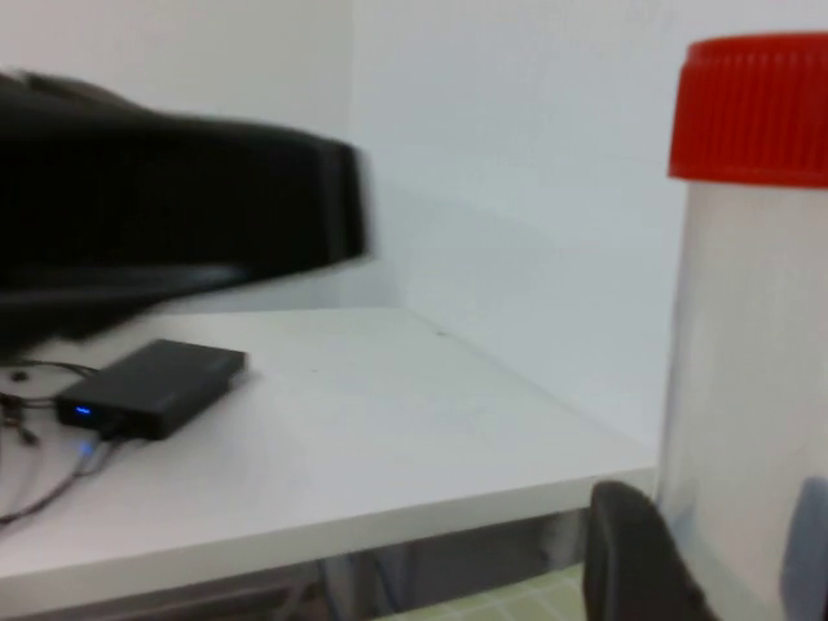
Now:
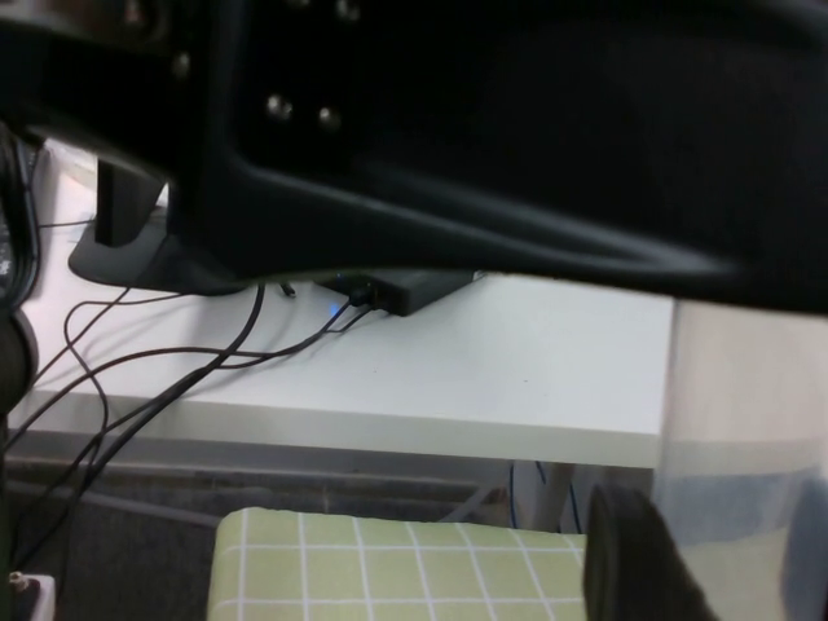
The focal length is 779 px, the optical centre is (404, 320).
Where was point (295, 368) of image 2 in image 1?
[48, 523]
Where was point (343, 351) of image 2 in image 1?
[101, 492]
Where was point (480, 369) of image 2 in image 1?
[248, 477]
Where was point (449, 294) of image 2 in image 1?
[210, 406]
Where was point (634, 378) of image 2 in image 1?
[396, 451]
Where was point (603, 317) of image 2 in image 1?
[362, 397]
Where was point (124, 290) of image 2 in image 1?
out of view
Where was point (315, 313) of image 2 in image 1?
[64, 458]
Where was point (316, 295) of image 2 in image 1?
[64, 437]
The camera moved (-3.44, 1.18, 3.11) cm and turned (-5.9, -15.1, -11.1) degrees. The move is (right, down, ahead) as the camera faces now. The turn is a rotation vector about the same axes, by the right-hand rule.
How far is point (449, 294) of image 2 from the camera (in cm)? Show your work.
Same point in image 1: (210, 406)
Lens distortion: small
Corrected for the turn = (210, 406) rotated by (5.9, 15.1, 11.1) degrees = (414, 306)
Shift in x = 414 - 449 = -35 px
Pixels from centre = 414 - 404 = 10 px
Depth = (focal length · move right - pixels from centre · move ahead) / shift = (779 · (-3.44) - 10 · 3.11) / (-35) = (-2679.76 - 31.1) / (-35) = -2710.86 / (-35) = 77.5 cm
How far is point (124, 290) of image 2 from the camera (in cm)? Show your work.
Same point in image 1: out of view, so can't triangulate
Depth ≈ 68.8 cm
